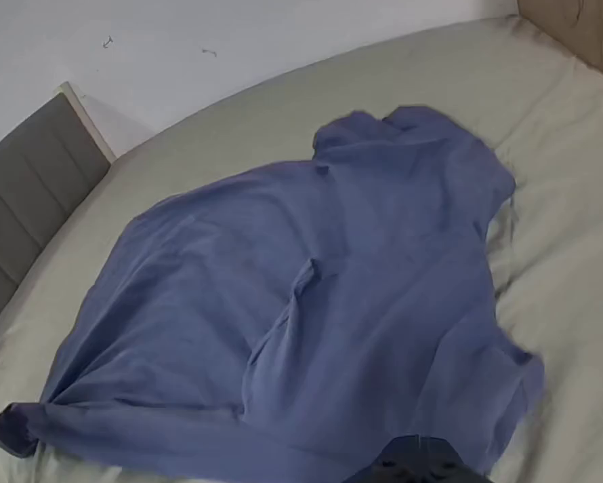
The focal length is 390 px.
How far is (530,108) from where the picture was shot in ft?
1.383

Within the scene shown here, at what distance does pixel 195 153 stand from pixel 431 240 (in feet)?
2.249

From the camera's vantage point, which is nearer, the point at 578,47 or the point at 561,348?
the point at 561,348

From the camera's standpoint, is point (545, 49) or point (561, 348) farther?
point (545, 49)

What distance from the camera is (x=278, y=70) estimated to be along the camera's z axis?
3.802ft

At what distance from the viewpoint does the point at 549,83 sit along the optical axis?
46.1 cm

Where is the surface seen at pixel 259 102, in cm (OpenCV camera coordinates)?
(-11.9, -34.9, 95.9)

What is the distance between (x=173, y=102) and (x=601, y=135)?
129.6 centimetres

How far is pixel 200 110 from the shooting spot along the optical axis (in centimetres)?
128.5

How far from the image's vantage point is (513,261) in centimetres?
26.5

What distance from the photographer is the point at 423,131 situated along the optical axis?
42.1 centimetres

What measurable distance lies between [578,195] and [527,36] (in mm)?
607

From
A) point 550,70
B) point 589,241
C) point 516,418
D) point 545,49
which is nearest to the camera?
point 516,418

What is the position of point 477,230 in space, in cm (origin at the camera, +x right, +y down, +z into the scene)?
(14.4, -1.1, 29.6)

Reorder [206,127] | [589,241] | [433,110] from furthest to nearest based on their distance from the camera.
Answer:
[206,127] > [433,110] > [589,241]

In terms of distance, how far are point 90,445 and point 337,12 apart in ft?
3.710

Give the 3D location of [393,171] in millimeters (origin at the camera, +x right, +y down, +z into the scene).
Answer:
(94, -75, 396)

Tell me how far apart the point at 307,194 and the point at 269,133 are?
13.49 inches

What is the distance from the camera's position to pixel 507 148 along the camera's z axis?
378mm

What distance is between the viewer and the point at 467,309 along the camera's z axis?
242 millimetres

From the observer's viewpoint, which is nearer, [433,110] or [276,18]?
[433,110]

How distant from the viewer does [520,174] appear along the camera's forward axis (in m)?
0.335

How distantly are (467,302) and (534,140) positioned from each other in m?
0.245
